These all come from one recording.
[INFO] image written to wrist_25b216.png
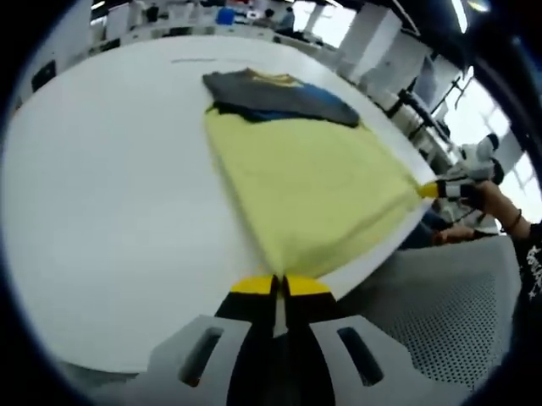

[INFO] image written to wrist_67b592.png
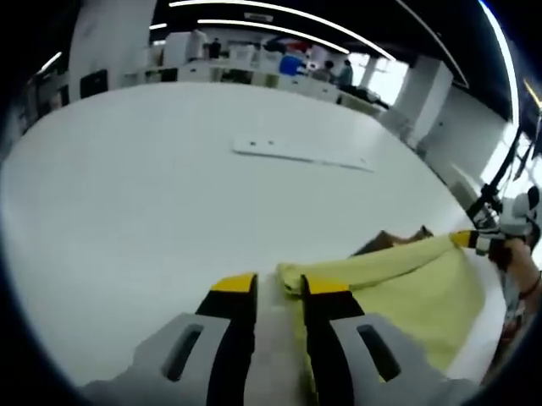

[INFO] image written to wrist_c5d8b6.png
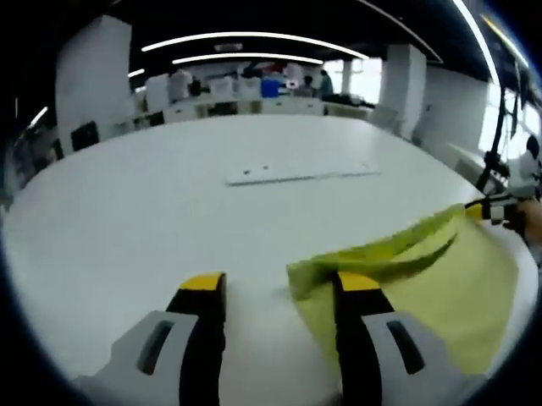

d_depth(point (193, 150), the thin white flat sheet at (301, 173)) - 83mm
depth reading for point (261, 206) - 206mm
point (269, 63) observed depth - 4560mm
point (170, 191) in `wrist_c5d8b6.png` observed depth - 225mm
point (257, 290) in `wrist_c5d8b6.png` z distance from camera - 121mm
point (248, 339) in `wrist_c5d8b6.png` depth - 88mm
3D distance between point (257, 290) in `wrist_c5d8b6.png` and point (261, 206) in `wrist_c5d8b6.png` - 104mm
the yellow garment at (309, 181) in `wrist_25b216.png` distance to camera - 195mm
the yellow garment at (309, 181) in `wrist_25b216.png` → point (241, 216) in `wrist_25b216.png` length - 87mm
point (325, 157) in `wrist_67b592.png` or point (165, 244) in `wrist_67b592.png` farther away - Point (325, 157) in `wrist_67b592.png`
